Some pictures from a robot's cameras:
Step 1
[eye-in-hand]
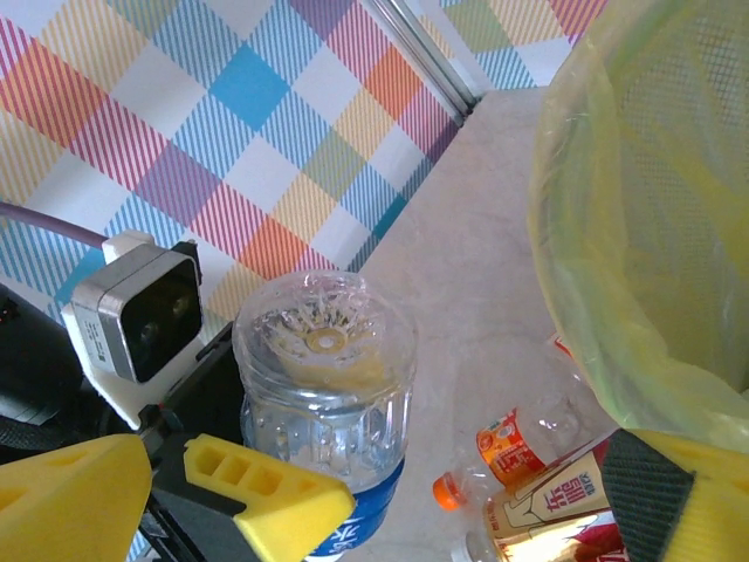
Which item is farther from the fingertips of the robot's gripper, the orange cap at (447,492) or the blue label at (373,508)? orange cap
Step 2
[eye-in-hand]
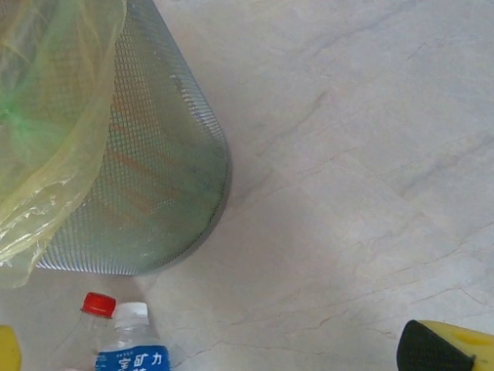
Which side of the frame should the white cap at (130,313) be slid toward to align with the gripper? right
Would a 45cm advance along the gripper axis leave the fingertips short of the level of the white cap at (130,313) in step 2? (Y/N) N
